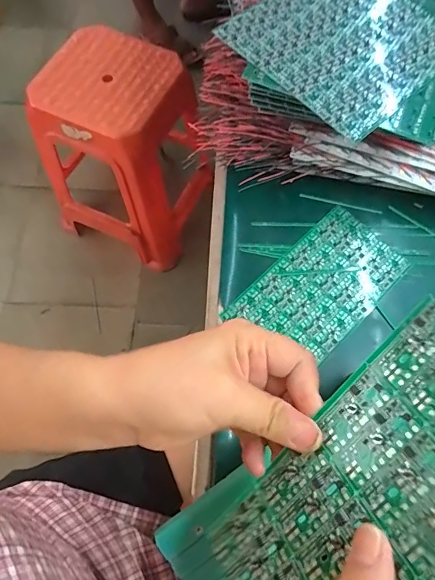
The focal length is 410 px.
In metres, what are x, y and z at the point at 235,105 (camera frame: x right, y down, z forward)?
(0.021, -0.212, 0.474)

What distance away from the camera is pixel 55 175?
1.132 m

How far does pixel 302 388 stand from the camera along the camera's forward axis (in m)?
0.224

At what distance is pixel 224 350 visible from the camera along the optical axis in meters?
0.230

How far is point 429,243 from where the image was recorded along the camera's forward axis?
447mm

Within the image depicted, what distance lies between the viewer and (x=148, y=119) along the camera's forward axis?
0.896 meters

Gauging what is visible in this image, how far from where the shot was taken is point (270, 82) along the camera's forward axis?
40.8cm

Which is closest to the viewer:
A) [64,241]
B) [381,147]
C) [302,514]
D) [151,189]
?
[302,514]

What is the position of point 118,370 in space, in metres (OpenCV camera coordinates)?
(-0.056, 0.046, 0.235)

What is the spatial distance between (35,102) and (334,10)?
0.713 m

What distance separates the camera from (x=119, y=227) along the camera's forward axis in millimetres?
1209

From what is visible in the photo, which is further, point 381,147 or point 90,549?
point 381,147

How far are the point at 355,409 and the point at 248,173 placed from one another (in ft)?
1.077

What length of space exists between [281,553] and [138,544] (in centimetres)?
28.0

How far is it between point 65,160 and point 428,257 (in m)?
1.106

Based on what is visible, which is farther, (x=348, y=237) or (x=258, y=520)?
(x=348, y=237)

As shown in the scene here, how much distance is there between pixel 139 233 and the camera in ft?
3.801

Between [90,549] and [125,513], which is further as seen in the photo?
[125,513]

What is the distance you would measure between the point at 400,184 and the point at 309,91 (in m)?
0.142

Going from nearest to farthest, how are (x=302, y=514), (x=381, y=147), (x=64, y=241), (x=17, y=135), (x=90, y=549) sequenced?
(x=302, y=514)
(x=90, y=549)
(x=381, y=147)
(x=17, y=135)
(x=64, y=241)

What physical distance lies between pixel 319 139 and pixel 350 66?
0.074 meters

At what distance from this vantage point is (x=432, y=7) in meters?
0.454

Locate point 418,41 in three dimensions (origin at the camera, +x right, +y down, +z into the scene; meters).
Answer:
(0.211, -0.260, 0.426)
